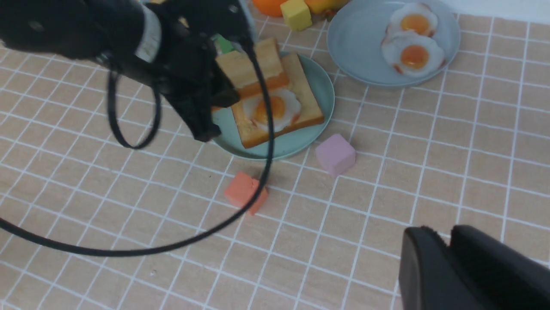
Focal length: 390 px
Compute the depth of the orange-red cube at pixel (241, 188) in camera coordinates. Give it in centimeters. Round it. 47cm
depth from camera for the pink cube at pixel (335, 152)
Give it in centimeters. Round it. 47cm
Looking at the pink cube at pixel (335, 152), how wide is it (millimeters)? 44mm
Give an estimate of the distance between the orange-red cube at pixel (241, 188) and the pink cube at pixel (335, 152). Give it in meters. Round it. 0.12m
